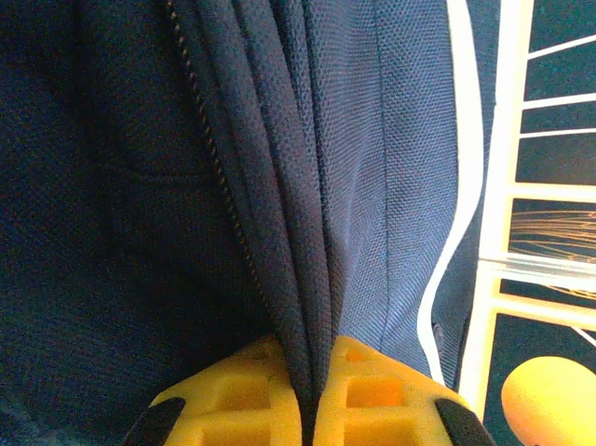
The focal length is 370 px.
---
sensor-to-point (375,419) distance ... 6 cm
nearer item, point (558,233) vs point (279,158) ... point (279,158)
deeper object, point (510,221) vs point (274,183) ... point (510,221)
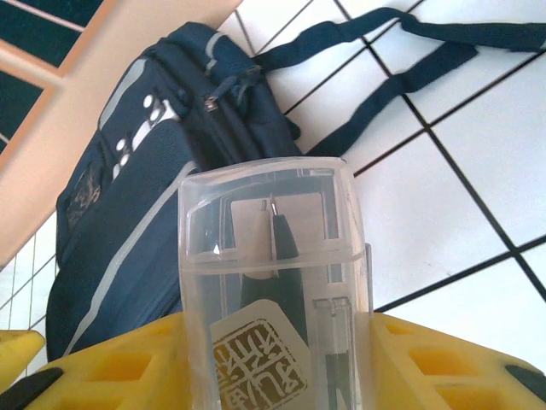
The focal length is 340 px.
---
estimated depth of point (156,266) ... 23 cm
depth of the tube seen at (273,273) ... 8 cm
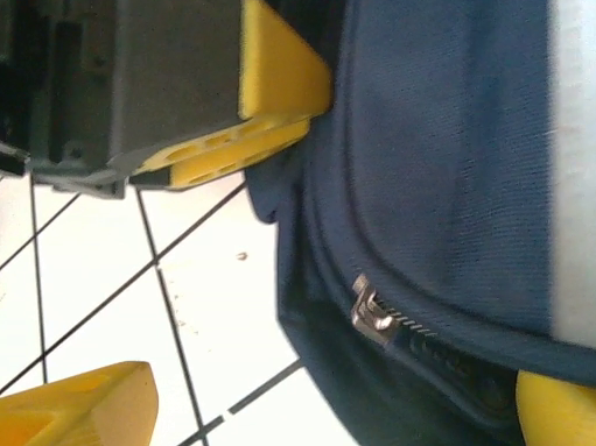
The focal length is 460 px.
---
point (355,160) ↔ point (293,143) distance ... 7 cm
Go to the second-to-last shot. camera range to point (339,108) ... 29 cm
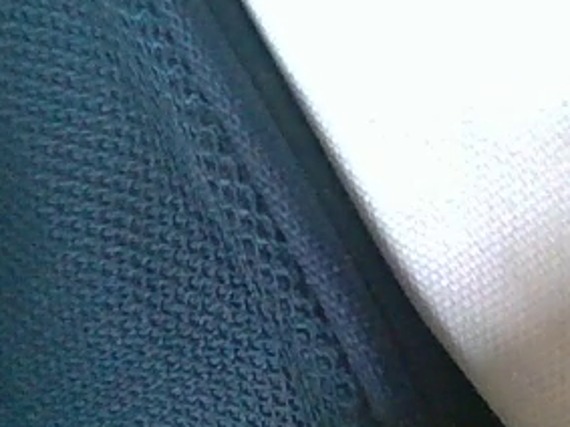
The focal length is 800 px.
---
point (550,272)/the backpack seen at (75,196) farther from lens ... the backpack seen at (75,196)
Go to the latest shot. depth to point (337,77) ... 7 cm
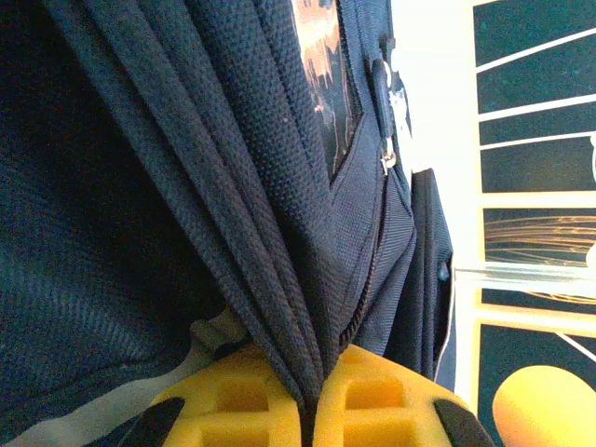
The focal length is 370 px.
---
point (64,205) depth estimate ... 6 cm
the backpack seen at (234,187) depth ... 6 cm
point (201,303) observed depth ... 8 cm
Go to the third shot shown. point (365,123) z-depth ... 11 cm
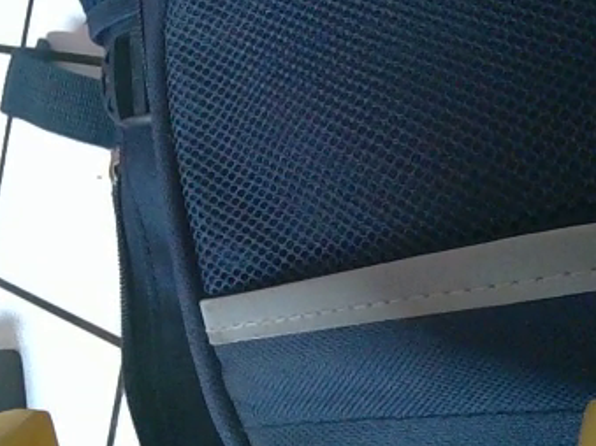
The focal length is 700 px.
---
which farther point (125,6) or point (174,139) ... point (125,6)
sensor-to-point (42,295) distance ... 28 cm
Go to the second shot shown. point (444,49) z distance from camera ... 25 cm
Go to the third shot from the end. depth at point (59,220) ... 11 cm
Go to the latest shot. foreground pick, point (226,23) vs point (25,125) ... point (226,23)
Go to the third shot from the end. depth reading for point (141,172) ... 10 cm
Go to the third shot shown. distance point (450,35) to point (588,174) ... 5 cm
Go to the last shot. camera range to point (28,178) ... 29 cm
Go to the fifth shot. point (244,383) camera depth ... 7 cm
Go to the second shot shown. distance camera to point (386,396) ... 7 cm
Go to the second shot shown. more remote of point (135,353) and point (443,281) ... point (443,281)
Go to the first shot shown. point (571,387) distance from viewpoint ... 66 cm
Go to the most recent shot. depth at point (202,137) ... 14 cm
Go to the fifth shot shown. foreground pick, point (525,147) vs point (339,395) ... point (339,395)
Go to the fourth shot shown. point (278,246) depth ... 8 cm
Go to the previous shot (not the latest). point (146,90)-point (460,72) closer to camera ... point (146,90)
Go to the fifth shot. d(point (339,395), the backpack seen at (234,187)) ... 4 cm
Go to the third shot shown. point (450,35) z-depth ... 10 cm
